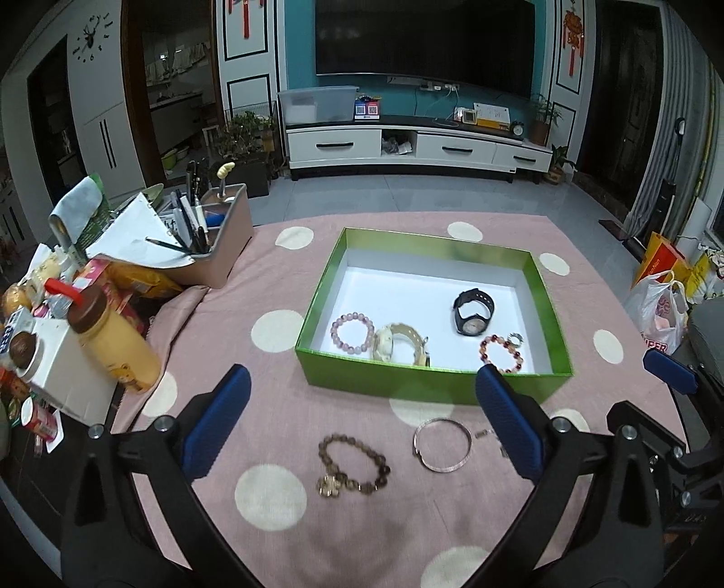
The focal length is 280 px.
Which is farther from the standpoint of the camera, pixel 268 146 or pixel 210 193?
pixel 268 146

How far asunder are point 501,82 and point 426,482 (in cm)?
238.2

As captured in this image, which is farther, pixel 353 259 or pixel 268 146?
pixel 268 146

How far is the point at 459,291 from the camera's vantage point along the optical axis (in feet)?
1.275

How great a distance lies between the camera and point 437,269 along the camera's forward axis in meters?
0.399

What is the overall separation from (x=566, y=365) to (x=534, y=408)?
212 millimetres

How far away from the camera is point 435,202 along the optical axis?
154.7 cm

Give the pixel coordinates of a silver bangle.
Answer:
(442, 446)

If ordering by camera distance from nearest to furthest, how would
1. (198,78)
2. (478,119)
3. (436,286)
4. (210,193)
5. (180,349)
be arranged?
(180,349)
(436,286)
(210,193)
(478,119)
(198,78)

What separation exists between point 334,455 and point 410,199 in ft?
4.999

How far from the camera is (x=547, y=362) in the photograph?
260 millimetres

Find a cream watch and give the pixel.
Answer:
[398,348]

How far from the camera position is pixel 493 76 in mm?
1462

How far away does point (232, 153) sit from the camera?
1.581m

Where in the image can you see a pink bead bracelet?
[352,334]

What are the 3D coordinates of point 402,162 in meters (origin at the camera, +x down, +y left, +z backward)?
(-0.835, -0.272, -1.724)

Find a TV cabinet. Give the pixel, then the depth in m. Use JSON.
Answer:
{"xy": [416, 145], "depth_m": 1.643}

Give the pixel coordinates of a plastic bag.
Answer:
(661,317)

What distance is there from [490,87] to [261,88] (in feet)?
5.491

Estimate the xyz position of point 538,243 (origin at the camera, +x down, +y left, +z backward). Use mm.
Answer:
(-91, -370, -495)

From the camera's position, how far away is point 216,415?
0.247 ft

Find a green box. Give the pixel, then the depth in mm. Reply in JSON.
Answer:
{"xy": [317, 294], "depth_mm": 289}

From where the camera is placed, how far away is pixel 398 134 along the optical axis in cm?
168.8
